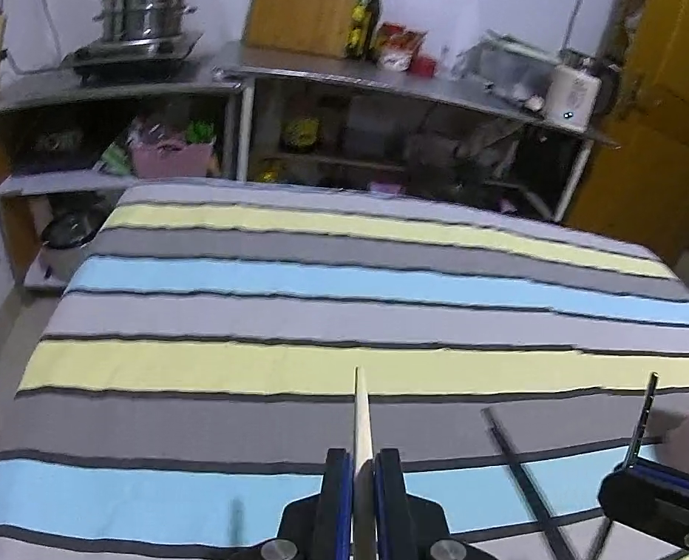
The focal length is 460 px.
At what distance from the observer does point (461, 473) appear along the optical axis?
26.0cm

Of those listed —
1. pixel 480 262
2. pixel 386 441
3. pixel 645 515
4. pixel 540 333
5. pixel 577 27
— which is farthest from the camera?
pixel 577 27

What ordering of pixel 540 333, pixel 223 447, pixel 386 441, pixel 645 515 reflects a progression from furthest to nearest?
pixel 540 333 > pixel 386 441 > pixel 223 447 > pixel 645 515

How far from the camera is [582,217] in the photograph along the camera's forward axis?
4.978 ft

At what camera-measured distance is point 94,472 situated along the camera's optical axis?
21.7cm

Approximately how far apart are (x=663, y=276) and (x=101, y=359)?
708mm

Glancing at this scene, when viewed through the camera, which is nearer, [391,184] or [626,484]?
[626,484]

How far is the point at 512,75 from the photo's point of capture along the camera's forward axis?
4.339ft

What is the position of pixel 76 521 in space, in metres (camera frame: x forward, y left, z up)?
(0.190, 0.149, -0.124)

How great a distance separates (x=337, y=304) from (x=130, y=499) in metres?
0.223

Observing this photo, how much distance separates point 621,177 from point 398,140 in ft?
2.722

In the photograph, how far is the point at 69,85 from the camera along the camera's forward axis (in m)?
0.941

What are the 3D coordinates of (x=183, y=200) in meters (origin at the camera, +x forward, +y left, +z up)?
(0.478, 0.177, 0.091)

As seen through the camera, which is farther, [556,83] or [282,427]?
[556,83]

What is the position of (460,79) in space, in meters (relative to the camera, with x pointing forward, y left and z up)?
(1.467, -0.398, 0.722)

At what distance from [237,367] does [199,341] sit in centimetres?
3.8

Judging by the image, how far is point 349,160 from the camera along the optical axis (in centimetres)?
147.8

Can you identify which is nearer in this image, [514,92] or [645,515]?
[645,515]

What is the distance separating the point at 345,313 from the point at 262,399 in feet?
0.363

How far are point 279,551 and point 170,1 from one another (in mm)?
1300

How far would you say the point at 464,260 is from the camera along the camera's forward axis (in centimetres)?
46.8

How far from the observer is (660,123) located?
129.1 centimetres

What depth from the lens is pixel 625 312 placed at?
1.488 feet
